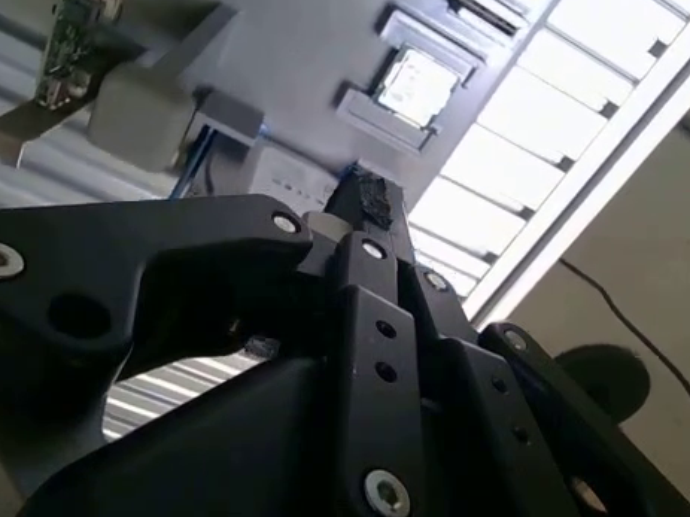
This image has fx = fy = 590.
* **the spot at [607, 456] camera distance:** 0.09 meters
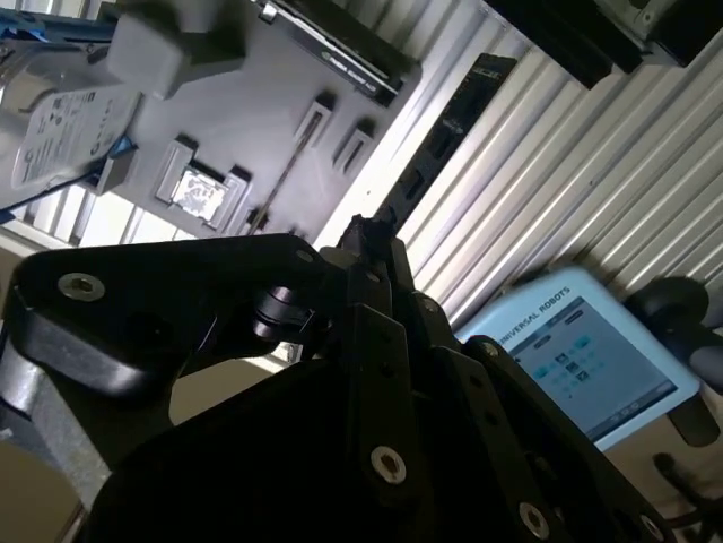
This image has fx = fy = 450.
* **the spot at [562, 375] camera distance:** 0.43 meters
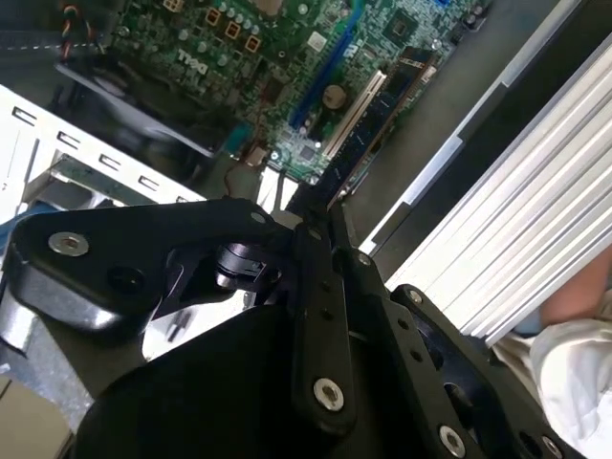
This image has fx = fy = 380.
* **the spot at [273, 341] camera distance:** 0.08 meters
